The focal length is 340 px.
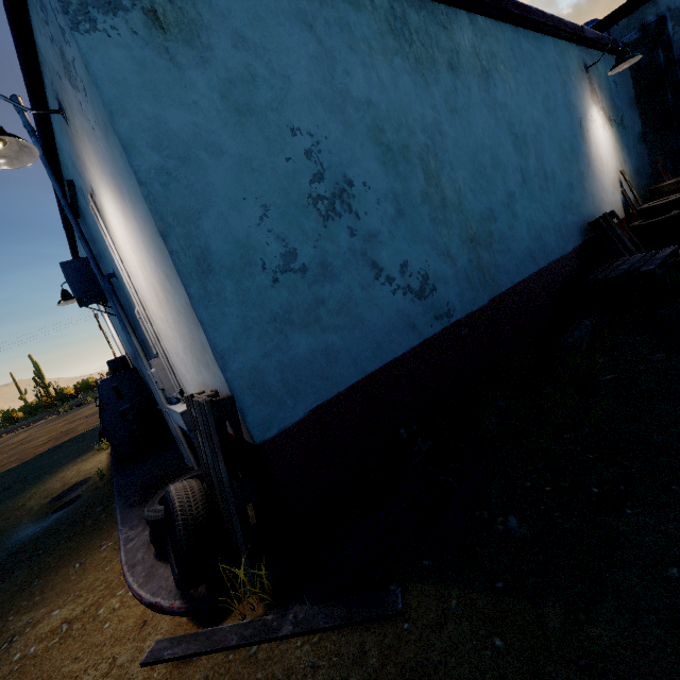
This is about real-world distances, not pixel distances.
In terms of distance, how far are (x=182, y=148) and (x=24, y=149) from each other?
1573 mm

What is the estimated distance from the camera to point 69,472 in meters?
7.38

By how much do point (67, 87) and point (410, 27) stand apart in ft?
10.1

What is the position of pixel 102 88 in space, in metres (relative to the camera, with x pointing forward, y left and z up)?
(1.81, 1.27, 1.34)

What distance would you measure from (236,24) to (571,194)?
5.21 meters

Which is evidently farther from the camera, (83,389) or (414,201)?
(83,389)

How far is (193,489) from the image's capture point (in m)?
2.33

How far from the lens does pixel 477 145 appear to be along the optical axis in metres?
3.87

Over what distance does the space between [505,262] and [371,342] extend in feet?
7.55

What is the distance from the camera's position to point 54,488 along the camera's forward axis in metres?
6.76

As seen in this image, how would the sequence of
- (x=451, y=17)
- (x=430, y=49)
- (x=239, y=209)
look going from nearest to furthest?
1. (x=239, y=209)
2. (x=430, y=49)
3. (x=451, y=17)

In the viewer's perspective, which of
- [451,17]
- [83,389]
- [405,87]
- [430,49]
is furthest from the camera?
[83,389]

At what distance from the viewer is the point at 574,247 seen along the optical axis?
5164 millimetres

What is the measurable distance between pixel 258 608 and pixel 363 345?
181 cm

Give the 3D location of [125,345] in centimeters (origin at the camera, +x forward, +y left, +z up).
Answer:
(667, 420, -11)

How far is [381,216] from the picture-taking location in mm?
2912

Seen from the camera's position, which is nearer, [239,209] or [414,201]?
[239,209]

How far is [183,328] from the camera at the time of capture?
239 cm

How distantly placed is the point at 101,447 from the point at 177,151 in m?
8.72

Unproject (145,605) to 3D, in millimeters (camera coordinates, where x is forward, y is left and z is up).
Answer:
(2408, 1381, -1878)

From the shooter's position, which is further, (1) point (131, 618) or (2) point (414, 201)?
(2) point (414, 201)

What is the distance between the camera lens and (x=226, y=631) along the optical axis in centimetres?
191

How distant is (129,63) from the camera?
6.23ft
